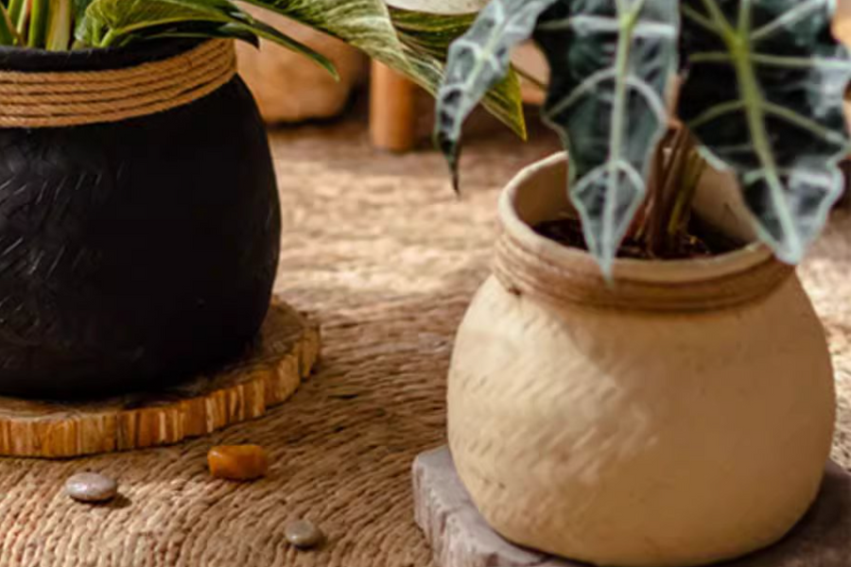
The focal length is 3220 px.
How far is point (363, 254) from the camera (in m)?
2.074
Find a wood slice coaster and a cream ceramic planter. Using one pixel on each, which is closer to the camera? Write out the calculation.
Wood slice coaster: pixel (78, 421), depth ≈ 181.3 cm
Cream ceramic planter: pixel (636, 392), depth ≈ 161.0 cm
Compare the depths: 161.0 < 181.3
Closer: cream ceramic planter
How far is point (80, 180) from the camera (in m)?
1.777
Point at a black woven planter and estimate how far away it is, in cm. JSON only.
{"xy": [62, 235], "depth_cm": 177.6}
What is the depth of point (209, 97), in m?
1.820
